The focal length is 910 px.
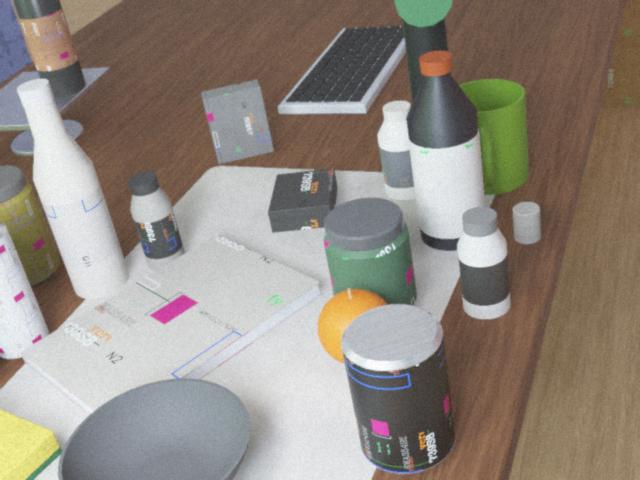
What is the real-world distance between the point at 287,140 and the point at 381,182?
0.638 ft

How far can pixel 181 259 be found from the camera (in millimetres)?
977

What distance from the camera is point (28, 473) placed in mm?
743

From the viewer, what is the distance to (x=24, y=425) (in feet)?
2.524

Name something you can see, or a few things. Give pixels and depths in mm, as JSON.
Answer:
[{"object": "jar", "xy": [370, 250], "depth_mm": 805}, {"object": "book", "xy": [171, 323], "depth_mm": 880}]

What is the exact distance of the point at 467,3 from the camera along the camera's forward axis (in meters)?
1.566

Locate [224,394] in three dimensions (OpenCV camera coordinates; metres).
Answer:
(-0.077, 0.125, 0.738)

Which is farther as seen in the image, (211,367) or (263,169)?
(263,169)

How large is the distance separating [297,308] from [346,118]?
434 millimetres

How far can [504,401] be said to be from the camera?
73.8 centimetres

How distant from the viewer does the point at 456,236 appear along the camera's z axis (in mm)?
923

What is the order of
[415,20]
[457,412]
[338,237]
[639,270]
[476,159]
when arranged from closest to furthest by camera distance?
1. [457,412]
2. [338,237]
3. [476,159]
4. [415,20]
5. [639,270]

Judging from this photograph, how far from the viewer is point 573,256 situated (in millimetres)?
1929

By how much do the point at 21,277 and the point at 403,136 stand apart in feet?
1.387

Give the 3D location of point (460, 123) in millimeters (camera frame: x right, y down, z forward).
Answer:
(132, -110, 862)

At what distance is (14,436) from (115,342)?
0.141m

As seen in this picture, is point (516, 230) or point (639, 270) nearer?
point (516, 230)

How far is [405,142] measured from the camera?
39.26 inches
